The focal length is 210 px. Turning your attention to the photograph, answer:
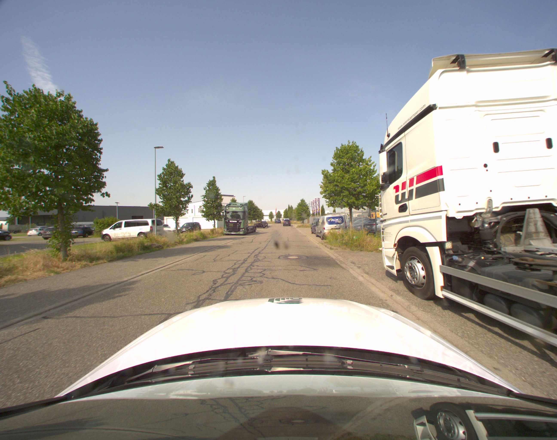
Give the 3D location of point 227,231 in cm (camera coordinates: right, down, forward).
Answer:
(-618, 140, 2351)

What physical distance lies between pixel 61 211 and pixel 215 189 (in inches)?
615

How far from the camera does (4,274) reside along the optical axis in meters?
5.84

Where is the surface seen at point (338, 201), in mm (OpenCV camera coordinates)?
(2804, -847, 10455)

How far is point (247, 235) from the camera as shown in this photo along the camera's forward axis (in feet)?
79.6

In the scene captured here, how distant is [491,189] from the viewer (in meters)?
3.14

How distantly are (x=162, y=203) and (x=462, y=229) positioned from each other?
1608 cm

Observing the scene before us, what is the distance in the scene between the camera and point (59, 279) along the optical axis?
5.79m

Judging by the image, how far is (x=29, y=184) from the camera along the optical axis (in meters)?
6.40

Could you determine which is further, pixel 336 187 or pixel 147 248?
pixel 147 248

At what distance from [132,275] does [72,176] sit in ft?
13.5

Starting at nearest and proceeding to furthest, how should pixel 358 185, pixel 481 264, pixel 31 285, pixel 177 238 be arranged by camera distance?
1. pixel 481 264
2. pixel 31 285
3. pixel 358 185
4. pixel 177 238

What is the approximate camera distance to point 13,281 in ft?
18.2

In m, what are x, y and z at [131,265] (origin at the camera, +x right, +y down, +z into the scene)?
(-5.53, 1.69, 7.65)

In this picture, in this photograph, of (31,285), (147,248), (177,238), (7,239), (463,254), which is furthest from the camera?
(7,239)

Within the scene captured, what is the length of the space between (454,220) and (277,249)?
8.11m

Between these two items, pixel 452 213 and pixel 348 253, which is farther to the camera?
pixel 348 253

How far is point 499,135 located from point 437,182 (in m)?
1.24

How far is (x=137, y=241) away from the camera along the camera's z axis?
11110 millimetres

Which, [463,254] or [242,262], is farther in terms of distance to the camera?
[242,262]

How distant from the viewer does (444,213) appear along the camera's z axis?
315 cm

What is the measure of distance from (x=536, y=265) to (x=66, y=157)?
36.8 ft

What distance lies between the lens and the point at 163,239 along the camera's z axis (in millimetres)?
13635
